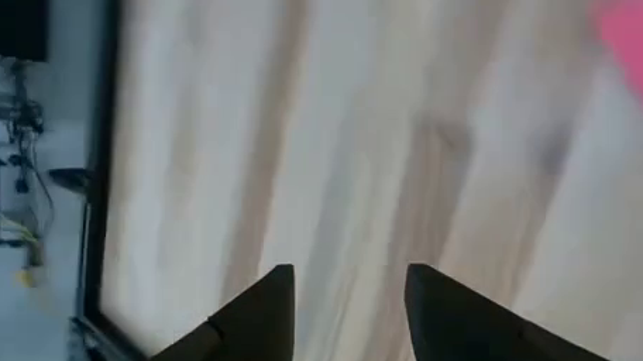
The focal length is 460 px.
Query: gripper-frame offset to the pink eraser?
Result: Right by 0.125 meters, then up by 0.057 meters, then forward by 0.103 meters
